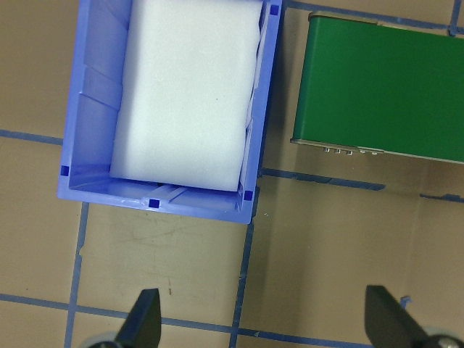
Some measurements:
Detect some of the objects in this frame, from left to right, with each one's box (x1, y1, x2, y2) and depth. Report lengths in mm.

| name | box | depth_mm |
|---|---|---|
| blue plastic bin | [58, 0, 281, 223] | 373 |
| white foam sheet | [110, 0, 262, 191] | 446 |
| green metal box | [291, 13, 464, 162] | 406 |

